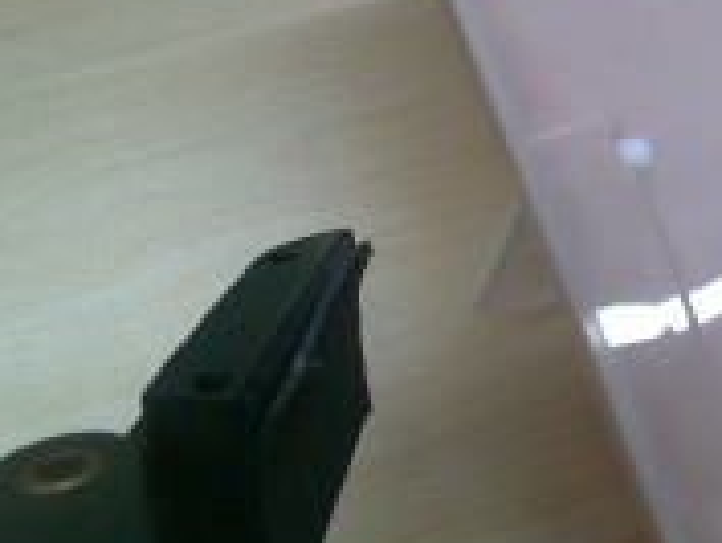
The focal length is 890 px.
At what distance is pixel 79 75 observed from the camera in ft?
0.739

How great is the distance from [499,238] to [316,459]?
0.150 meters

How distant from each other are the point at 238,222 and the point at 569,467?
0.340 ft

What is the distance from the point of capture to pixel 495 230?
0.231m

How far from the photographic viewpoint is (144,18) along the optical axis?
0.748 feet

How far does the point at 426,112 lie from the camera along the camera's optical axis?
23.1 centimetres

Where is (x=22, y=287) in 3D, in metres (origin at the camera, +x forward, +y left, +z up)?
(0.220, 0.076, -0.003)

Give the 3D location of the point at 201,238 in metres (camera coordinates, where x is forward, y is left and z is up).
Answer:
(0.224, 0.037, 0.008)

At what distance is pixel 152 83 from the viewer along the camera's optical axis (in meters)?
0.227

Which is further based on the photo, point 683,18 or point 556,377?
point 556,377

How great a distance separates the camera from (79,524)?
0.066 metres

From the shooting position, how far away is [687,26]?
151 mm

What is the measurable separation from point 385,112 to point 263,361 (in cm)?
16.1

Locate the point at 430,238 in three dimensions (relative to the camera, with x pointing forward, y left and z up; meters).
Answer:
(0.228, -0.018, 0.008)

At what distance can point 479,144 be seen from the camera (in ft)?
0.761

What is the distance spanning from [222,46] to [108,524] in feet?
0.591

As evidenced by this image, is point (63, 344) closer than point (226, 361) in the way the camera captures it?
No

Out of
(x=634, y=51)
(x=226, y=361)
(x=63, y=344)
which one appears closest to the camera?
(x=226, y=361)

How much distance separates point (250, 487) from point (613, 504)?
0.573 feet

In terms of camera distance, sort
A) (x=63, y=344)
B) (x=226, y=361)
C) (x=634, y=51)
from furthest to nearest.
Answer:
(x=63, y=344)
(x=634, y=51)
(x=226, y=361)

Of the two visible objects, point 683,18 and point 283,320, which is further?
point 683,18

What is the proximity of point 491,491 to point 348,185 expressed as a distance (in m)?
0.085

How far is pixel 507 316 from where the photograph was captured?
22.8 cm
